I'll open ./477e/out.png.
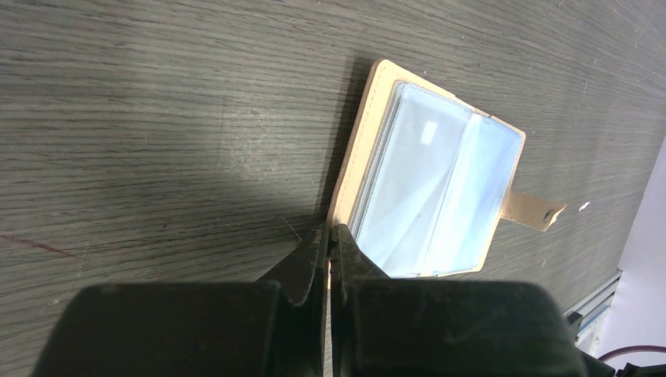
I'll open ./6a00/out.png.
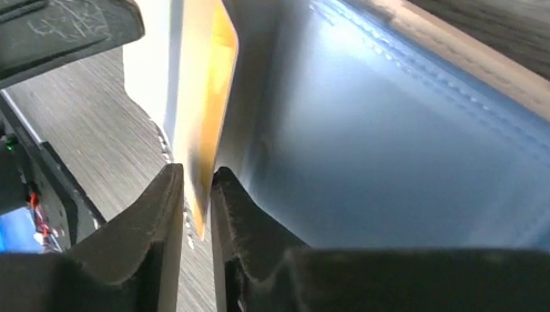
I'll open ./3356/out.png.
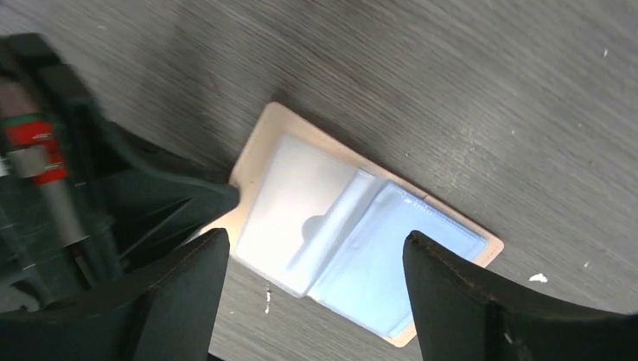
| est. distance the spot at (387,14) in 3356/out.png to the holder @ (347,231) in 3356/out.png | 12.3 cm |
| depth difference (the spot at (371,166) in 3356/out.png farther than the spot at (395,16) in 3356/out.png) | 2.9 cm |
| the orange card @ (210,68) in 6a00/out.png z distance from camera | 13.4 cm |
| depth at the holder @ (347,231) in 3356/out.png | 23.0 cm |
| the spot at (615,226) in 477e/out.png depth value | 49.0 cm |
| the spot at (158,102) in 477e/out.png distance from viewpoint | 10.0 cm |
